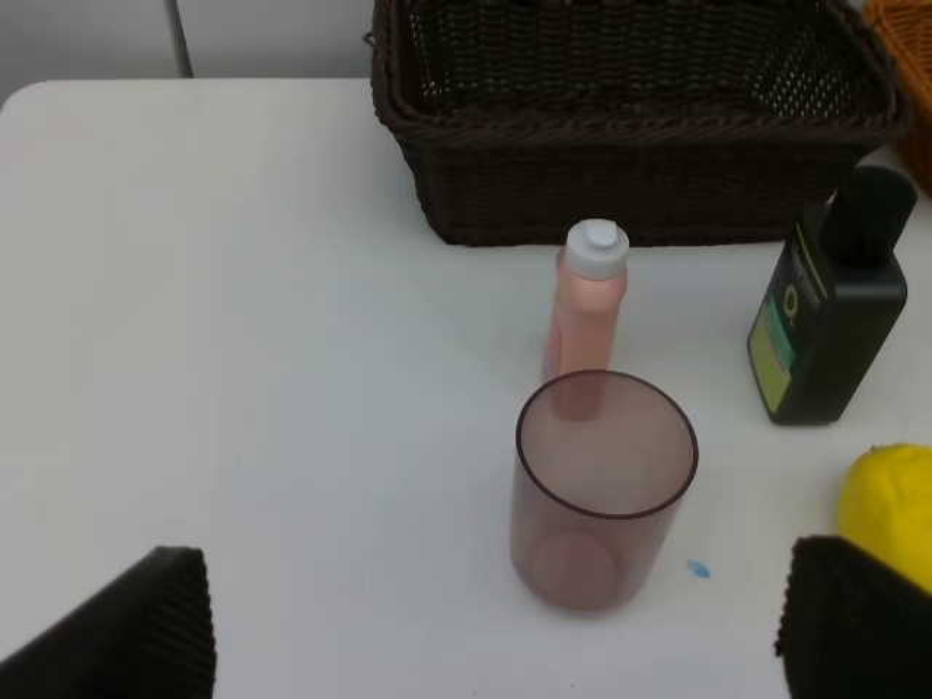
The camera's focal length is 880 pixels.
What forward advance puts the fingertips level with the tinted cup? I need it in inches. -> 8.6
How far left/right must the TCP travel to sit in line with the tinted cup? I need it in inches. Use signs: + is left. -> -2.1
